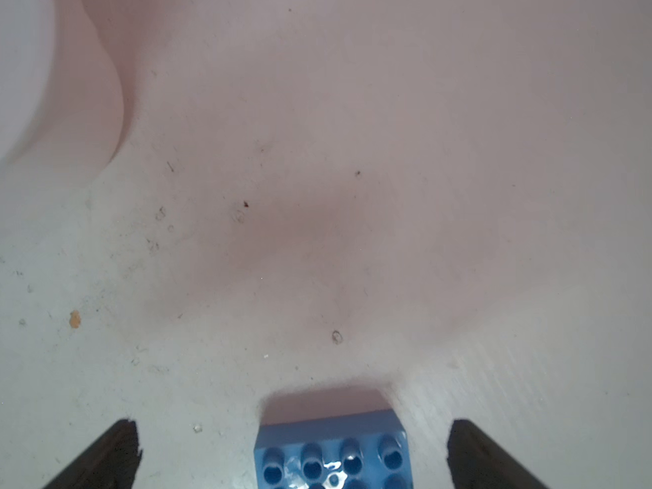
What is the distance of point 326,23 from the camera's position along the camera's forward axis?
0.532 ft

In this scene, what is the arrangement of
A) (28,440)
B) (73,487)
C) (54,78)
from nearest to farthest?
1. (73,487)
2. (54,78)
3. (28,440)

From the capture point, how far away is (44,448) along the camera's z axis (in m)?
0.147

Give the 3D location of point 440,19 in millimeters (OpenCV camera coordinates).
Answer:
(53, -100, 166)

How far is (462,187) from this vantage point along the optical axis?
0.165 m

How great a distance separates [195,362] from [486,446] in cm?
12.2

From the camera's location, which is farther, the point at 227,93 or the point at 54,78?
the point at 227,93

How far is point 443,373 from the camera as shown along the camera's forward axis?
6.39 inches

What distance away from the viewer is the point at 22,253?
0.487ft

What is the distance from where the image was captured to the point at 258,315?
6.16 inches

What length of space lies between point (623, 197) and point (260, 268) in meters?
0.170

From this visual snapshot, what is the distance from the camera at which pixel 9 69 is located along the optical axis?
0.481 ft

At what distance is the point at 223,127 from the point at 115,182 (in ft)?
0.190

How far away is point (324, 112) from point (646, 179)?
0.494 ft

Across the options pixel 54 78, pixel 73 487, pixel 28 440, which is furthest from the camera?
pixel 28 440

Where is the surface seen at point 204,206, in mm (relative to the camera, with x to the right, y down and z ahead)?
(-59, -17, 156)

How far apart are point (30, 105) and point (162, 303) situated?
0.091m

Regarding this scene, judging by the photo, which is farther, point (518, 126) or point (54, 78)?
point (518, 126)

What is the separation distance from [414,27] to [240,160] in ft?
0.334

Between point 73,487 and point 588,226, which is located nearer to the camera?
point 73,487

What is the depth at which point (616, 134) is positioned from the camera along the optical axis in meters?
0.170

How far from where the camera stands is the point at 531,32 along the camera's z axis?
0.555ft

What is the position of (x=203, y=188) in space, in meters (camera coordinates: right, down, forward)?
(-0.060, -0.025, 0.156)
